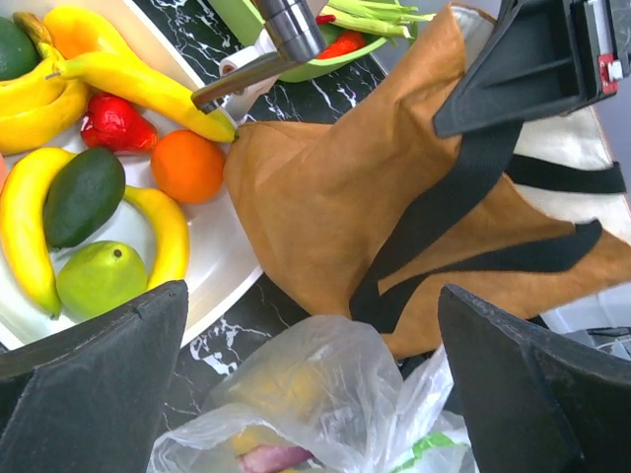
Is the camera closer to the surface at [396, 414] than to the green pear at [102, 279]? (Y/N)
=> Y
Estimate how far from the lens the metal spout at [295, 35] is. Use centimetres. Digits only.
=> 24.0
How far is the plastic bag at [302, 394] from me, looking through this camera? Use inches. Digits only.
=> 10.6
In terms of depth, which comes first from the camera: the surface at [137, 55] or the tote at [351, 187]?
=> tote at [351, 187]
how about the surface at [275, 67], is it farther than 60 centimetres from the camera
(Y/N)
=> N
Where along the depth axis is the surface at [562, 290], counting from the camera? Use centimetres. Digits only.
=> 28.4
